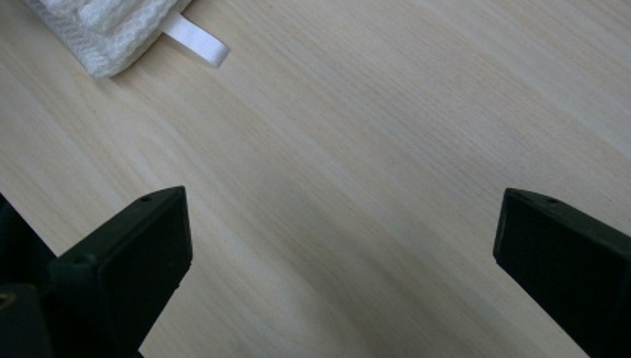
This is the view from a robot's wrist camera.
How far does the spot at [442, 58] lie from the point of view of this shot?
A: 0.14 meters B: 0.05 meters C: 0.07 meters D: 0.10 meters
A

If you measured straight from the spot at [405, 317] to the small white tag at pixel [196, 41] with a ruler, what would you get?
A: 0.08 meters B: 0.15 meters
B

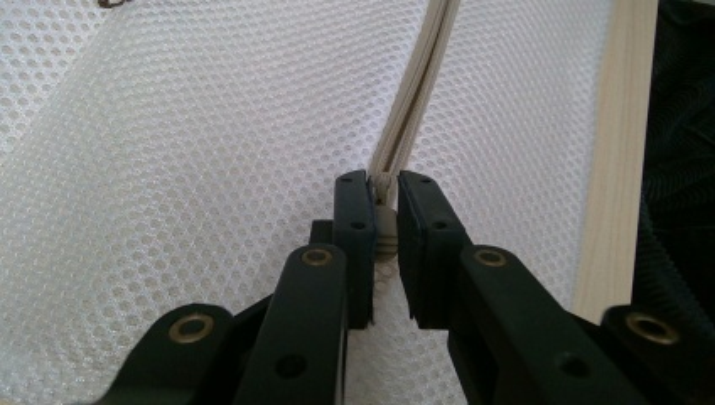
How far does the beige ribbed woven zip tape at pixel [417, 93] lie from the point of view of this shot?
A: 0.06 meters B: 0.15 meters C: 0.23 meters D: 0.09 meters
B

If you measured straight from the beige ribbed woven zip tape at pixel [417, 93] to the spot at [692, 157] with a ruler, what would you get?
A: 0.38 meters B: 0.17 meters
B

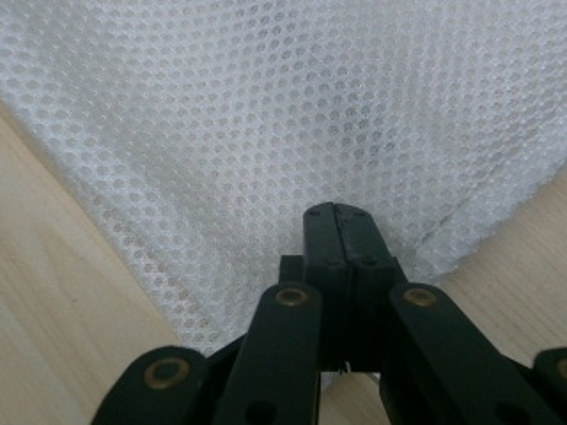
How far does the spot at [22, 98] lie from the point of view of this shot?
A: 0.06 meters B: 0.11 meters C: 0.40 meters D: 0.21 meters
B

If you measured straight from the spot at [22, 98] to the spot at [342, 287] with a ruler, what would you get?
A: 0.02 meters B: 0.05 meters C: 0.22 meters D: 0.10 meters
D

